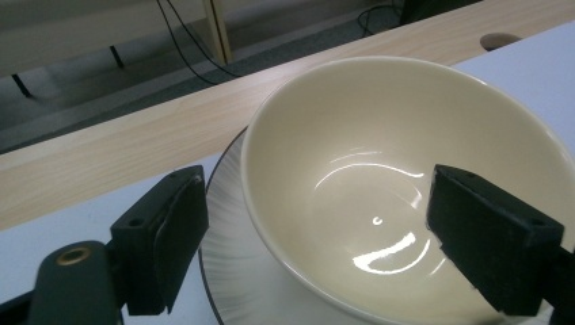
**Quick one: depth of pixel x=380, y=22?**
1.564m.

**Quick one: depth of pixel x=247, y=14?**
1.626m.

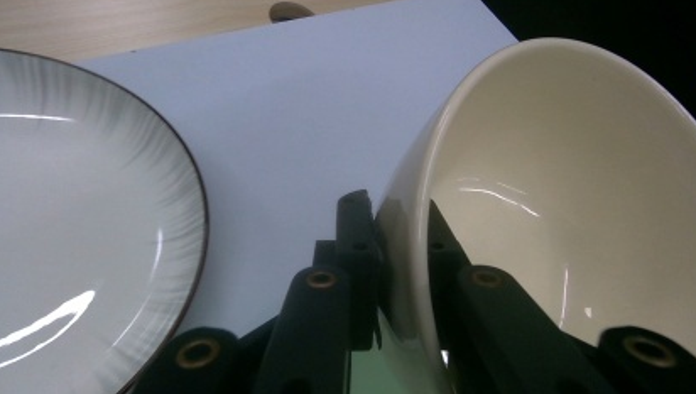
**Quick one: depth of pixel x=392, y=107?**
0.303m.

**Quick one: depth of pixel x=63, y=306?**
0.161m.

